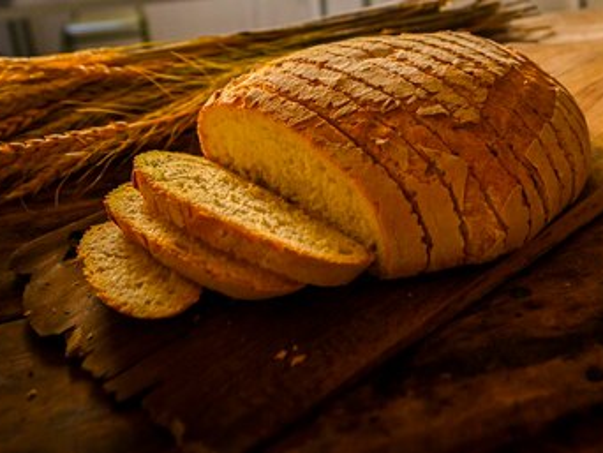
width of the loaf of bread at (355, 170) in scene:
0.129 meters
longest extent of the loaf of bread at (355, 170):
0.280 meters
